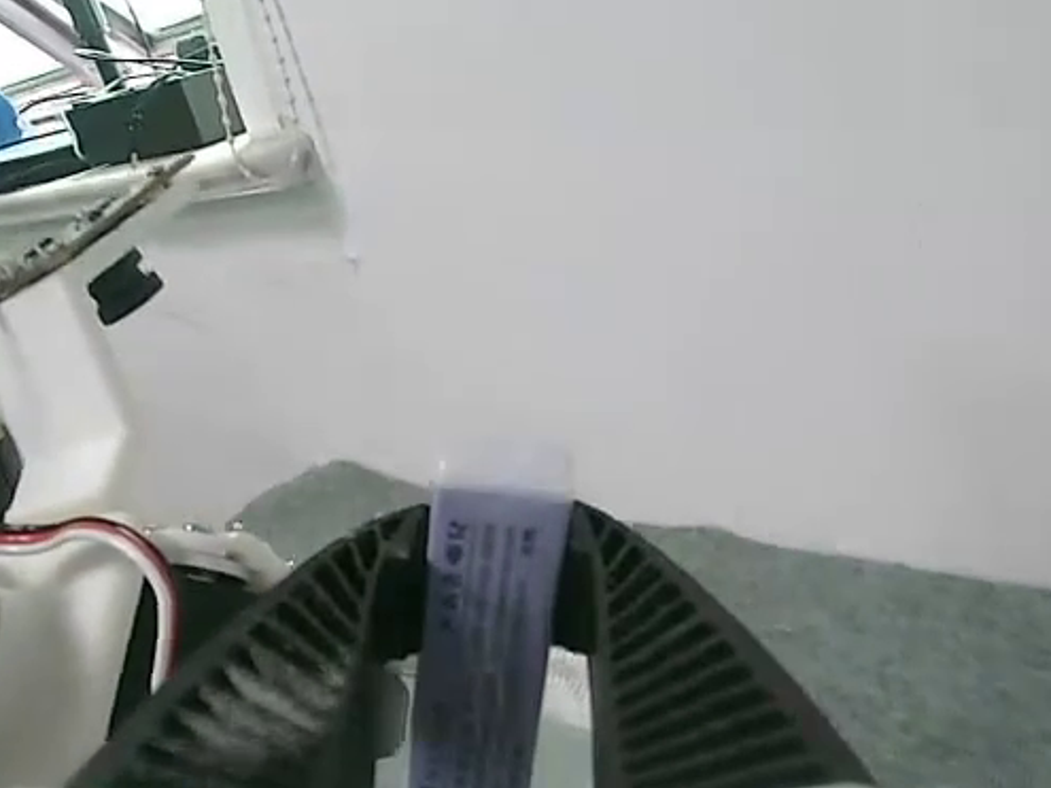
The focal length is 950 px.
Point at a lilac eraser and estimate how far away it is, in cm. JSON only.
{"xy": [476, 659], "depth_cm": 12.2}
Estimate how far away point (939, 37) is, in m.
0.441
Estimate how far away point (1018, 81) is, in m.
0.430
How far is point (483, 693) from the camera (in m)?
0.124
